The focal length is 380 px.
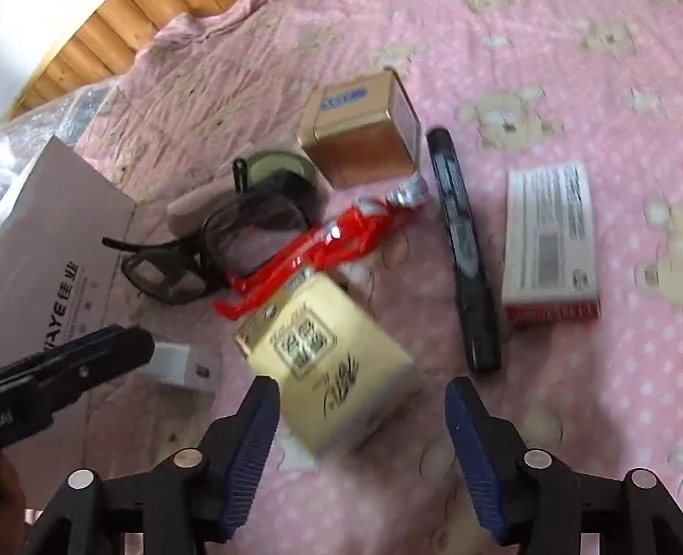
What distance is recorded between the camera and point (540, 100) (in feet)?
0.606

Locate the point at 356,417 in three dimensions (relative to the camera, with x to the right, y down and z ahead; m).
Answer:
(0.005, 0.050, 0.130)

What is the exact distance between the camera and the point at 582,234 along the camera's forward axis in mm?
121

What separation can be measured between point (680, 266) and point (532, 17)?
23.6 cm

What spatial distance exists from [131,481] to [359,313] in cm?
10.0

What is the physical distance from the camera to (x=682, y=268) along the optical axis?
0.368 feet

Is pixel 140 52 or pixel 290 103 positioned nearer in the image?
pixel 290 103

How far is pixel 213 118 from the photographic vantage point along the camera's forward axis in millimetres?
356

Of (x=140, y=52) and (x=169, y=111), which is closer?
(x=169, y=111)

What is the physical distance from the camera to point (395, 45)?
10.90 inches

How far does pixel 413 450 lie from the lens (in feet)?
0.443

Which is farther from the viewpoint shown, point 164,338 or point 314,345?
point 164,338

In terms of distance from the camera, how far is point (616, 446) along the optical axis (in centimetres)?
9.9

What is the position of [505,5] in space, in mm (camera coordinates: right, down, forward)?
(139, -240, 247)

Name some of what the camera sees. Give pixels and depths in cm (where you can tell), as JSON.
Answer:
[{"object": "glasses", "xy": [216, 248]}, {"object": "black marker", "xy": [466, 248], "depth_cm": 15.5}, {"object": "gold carton", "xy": [330, 365], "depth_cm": 14.0}, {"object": "red-and-white small box", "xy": [552, 242], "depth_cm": 12.8}, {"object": "tin", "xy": [364, 131], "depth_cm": 17.7}, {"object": "white box", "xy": [49, 260], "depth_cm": 24.4}]

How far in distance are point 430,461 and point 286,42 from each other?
42.8 cm

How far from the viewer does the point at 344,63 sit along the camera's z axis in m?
0.295

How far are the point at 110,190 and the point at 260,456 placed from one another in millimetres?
338
